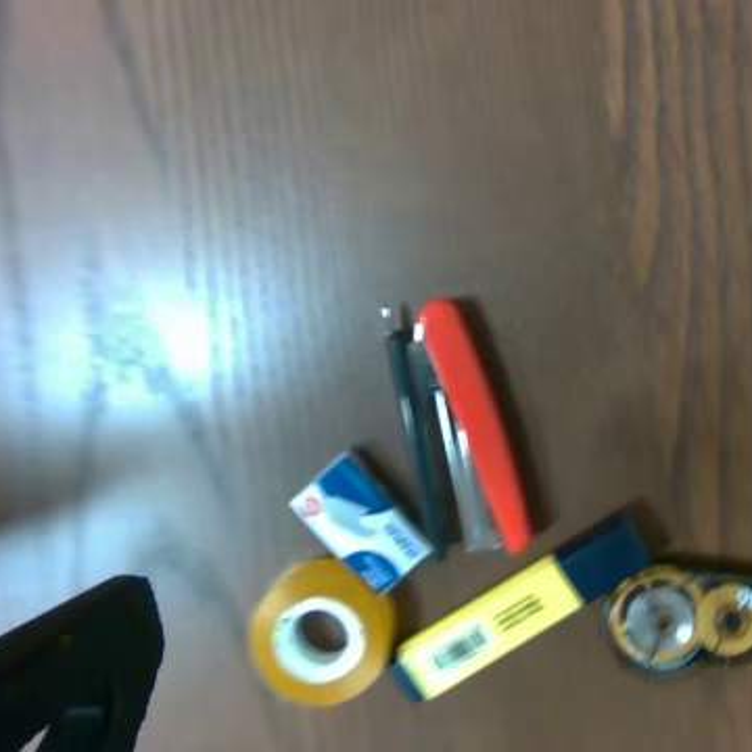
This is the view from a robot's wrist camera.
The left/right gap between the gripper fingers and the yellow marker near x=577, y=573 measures 5 centimetres to the right.
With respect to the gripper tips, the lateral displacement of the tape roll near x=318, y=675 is 6 centimetres to the left.
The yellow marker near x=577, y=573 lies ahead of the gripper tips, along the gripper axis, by 14 centimetres.
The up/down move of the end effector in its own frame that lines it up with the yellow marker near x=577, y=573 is 12 centimetres down.
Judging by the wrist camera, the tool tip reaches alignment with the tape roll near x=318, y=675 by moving down.
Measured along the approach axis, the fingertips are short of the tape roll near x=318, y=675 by 12 centimetres.
